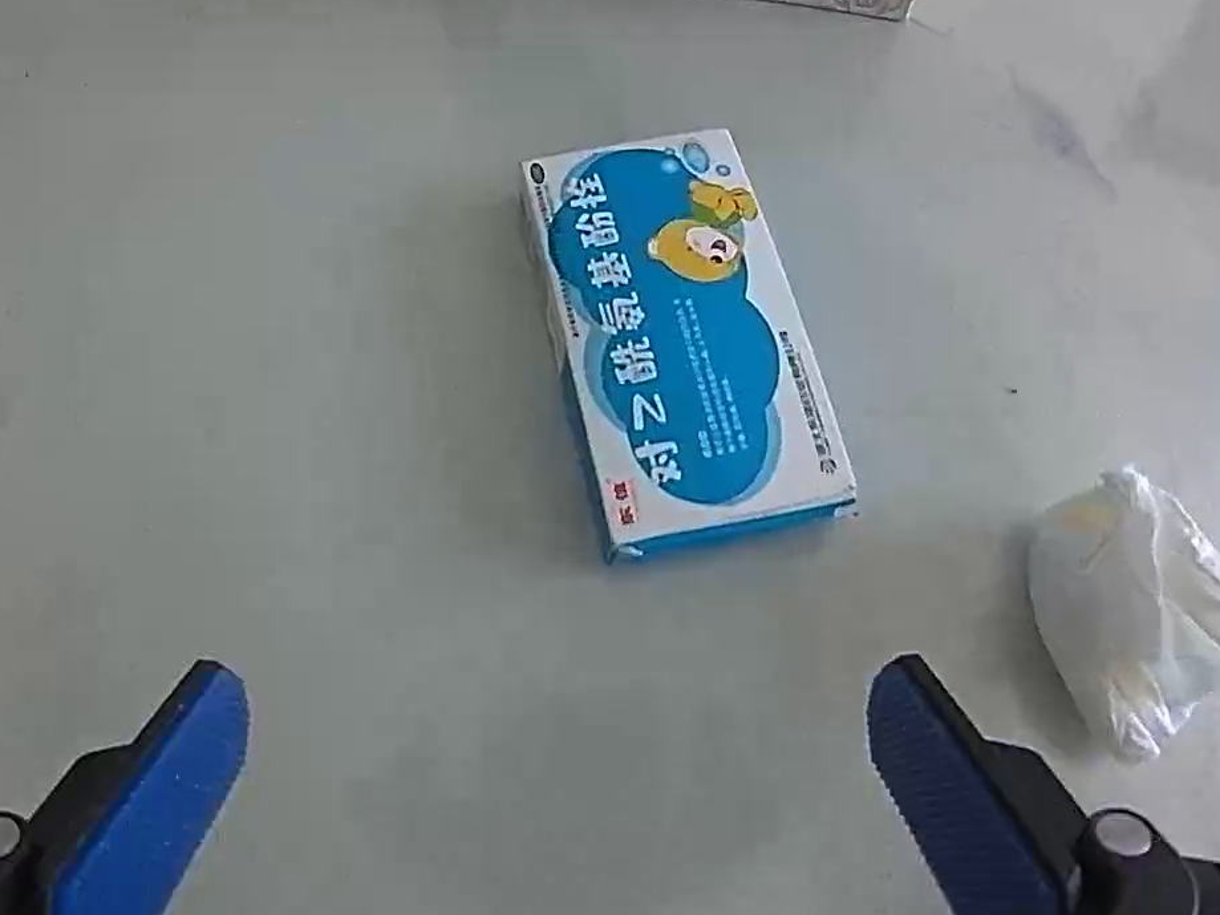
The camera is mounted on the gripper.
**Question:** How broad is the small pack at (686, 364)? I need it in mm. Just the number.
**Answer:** 62

